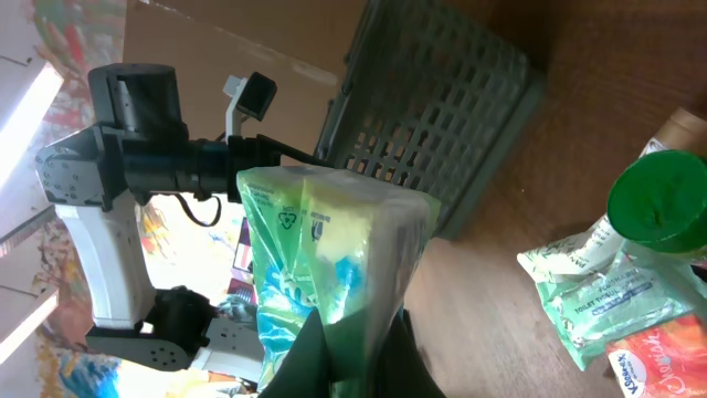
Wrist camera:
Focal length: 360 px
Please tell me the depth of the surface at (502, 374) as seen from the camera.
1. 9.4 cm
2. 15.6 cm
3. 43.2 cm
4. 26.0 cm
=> 3.
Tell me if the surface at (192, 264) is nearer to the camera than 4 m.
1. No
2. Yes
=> 2.
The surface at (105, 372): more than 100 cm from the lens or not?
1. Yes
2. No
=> 1.
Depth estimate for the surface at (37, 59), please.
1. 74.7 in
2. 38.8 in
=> 1.
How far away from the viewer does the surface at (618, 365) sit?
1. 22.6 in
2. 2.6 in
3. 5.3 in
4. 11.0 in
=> 4.
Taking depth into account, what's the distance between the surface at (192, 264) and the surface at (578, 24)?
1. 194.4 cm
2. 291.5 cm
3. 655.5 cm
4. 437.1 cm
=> 2.
